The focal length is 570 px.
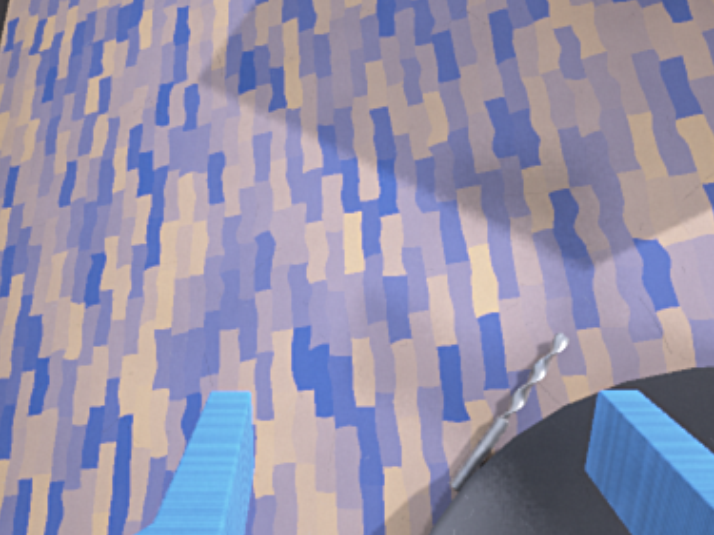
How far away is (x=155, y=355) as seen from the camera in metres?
0.29

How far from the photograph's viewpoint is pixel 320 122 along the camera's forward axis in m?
0.31

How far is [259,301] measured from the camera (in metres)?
0.28

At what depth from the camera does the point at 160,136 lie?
0.34 metres

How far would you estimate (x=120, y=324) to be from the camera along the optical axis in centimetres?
30.0

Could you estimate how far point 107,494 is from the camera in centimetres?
26.8

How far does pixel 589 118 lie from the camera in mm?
270

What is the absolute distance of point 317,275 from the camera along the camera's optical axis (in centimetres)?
27.9

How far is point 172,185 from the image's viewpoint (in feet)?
1.06

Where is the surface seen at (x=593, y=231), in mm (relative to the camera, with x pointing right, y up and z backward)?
(100, 16, -251)

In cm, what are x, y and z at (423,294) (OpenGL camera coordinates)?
(2.9, -1.2, -26.1)

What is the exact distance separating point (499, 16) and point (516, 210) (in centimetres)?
11.3

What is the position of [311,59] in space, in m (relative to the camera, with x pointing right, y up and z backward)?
(-0.028, 0.120, -0.328)
